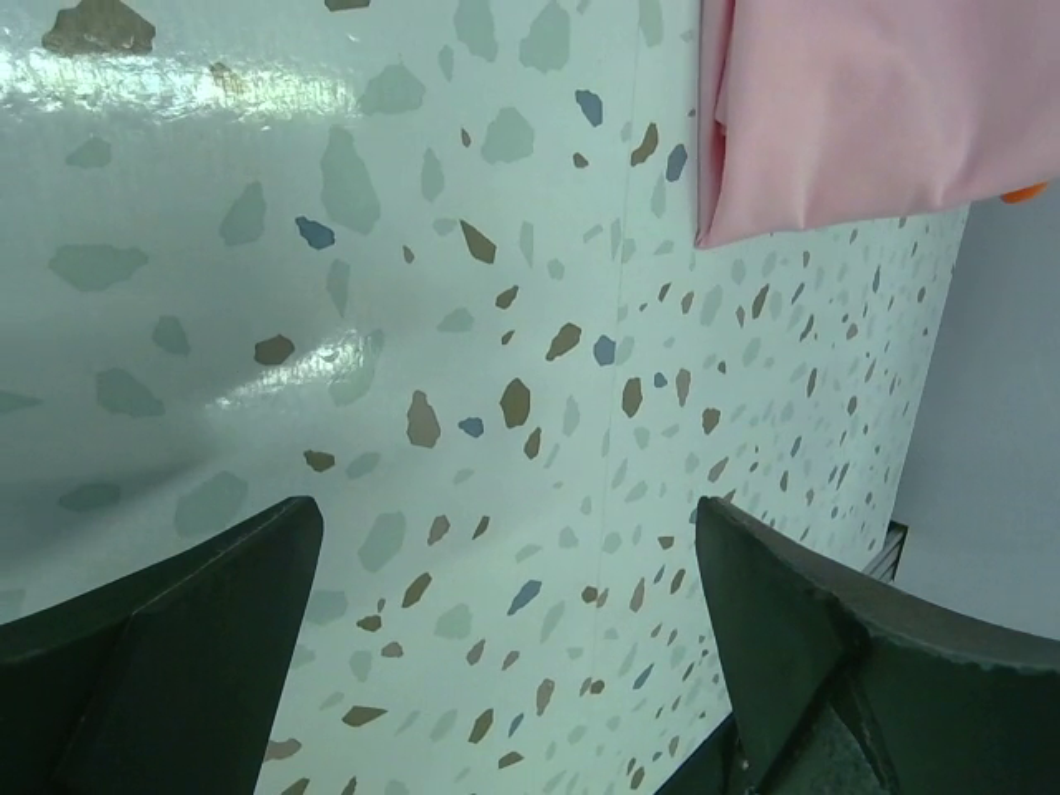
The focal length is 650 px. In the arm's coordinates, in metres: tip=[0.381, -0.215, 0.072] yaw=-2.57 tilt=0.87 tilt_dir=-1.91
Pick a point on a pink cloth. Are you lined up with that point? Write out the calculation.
Pink cloth: at (848, 108)
Spot straight below the gripper: (364, 430)
Error right in the image ≈ 0.200 m
Error up in the image ≈ 0.098 m
Image right, in the arm's axes = (cos(yaw), sin(yaw)) = (cos(-2.57), sin(-2.57)) = (-0.841, -0.541)
Image up, in the arm's axes = (-sin(yaw), cos(yaw)) = (0.541, -0.841)
Move = error right * image right + error up * image up = 0.200 * (-0.841, -0.541) + 0.098 * (0.541, -0.841) = (-0.115, -0.191) m
Target = tip + move = (0.381, -0.215) + (-0.115, -0.191) = (0.266, -0.406) m
Distance to move = sqrt((-0.115)^2 + (-0.191)^2) = 0.223 m
Lined up (within 0.02 m)? 0.223 >= 0.02, so no
